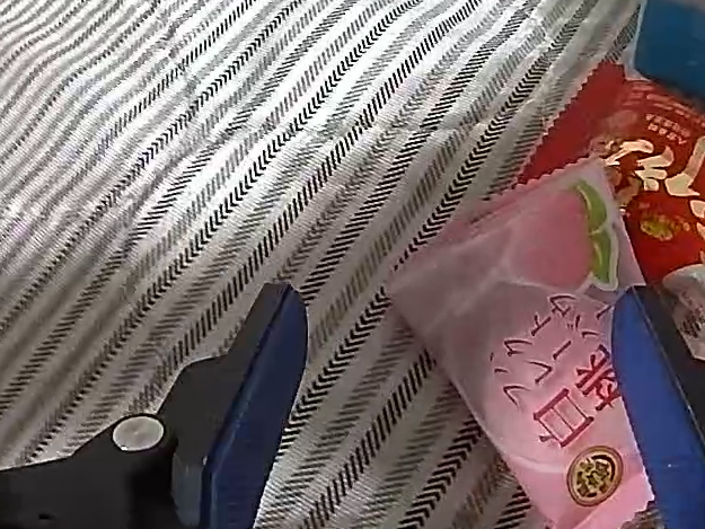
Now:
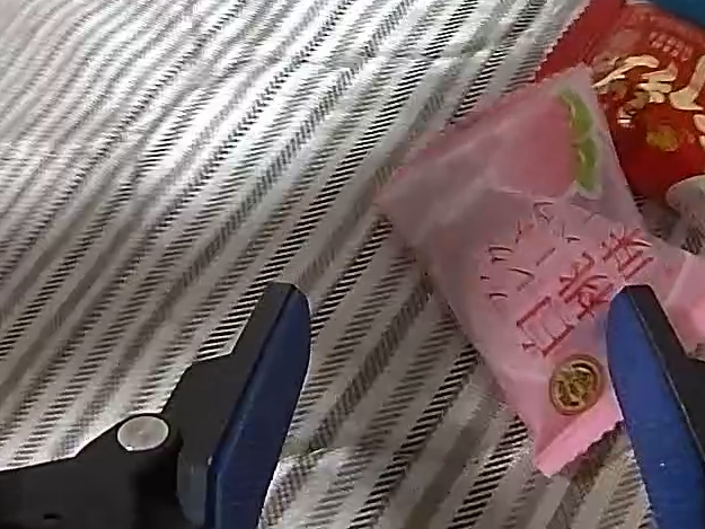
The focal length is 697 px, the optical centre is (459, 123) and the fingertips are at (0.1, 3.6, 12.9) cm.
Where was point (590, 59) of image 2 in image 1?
[590, 142]
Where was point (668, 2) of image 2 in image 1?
[671, 76]
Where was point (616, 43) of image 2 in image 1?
[613, 124]
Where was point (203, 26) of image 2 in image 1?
[198, 87]
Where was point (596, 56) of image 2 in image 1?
[593, 138]
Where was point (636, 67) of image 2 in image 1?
[631, 152]
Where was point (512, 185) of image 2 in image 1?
[528, 277]
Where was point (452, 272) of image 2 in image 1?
[466, 362]
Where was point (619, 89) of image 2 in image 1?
[615, 177]
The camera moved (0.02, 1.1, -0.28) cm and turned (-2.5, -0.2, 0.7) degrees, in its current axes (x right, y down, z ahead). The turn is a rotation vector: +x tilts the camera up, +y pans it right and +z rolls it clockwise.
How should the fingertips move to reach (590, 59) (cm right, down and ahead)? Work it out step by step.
Match in image 1: (590, 142)
Lens distortion: small
With the camera's turn undone = (590, 142) rotated by (2.5, 0.2, -0.7) degrees = (593, 110)
Disparity in y = 110 - 59 = 51 px
Pixels from centre = 110 - 123 = -13 px
Depth = (focal length · move down - pixels from centre · move ahead) / disparity = (697 · 1.1 - (-13) · (-0.28)) / 51 = (766.7 - 3.64) / 51 = 763.06 / 51 = 15.0 cm
Right of the camera = (x - centre x) · depth / focal length = (590 - 459) · 15.0 / 697 = 2.8 cm
Down from the camera = (y - centre y) · depth / focal length = (59 - 123) · 15.0 / 697 = -1.4 cm
From the fingertips = (right, down, depth) - fingertips = (2.8, -1.4, 15.0) - (0.1, 3.6, 12.9) = (2.7, -5.0, 2.1) cm
If I closed now, would that point be between the fingertips? no
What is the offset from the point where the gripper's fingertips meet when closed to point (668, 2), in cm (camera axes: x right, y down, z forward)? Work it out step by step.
Match in image 1: (671, 76)
Lens distortion: small
With the camera's turn undone = (671, 76) rotated by (2.5, 0.2, -0.7) degrees = (674, 43)
Disparity in y = 43 - 2 = 41 px
Pixels from centre = 43 - 123 = -80 px
Depth = (focal length · move down - pixels from centre · move ahead) / disparity = (697 · 1.1 - (-80) · (-0.28)) / 41 = (766.7 - 22.4) / 41 = 744.3 / 41 = 18.2 cm
Right of the camera ≈ 5.7 cm
Down from the camera ≈ -3.3 cm
From the fingertips = (right, down, depth) - fingertips = (5.7, -3.3, 18.2) - (0.1, 3.6, 12.9) = (5.6, -6.9, 5.3) cm
If I closed now, would that point be between the fingertips? no
